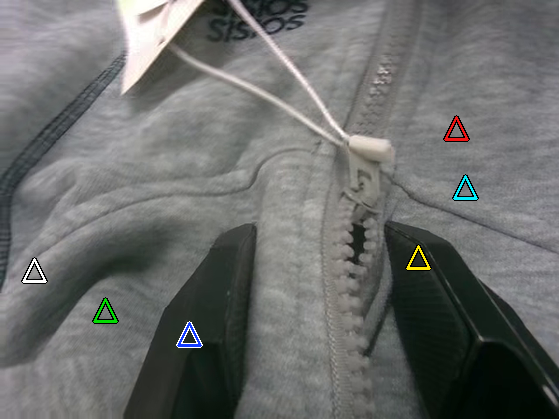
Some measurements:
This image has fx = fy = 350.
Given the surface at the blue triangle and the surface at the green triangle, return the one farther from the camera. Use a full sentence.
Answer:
Given the surface at the blue triangle and the surface at the green triangle, the farther one from the lens is the surface at the green triangle.
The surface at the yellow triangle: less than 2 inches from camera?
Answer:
no
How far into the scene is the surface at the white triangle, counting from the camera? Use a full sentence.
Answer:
Judging by eye, the surface at the white triangle is 3.4 inches from the camera.
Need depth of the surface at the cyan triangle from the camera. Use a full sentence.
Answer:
In camera coordinates, the surface at the cyan triangle has a depth of 4.0 inches.
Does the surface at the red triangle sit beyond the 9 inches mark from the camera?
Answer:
no
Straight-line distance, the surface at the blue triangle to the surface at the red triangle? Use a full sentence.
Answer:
The Euclidean distance from the surface at the blue triangle to the surface at the red triangle measures 3.8 inches.
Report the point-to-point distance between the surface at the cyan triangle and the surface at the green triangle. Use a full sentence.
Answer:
The 3D distance between the surface at the cyan triangle and the surface at the green triangle comes to 4.2 inches.
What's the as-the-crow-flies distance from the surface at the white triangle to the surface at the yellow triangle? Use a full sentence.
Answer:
In the real scene, the surface at the white triangle and the surface at the yellow triangle are separated by 3.7 inches, point to point.
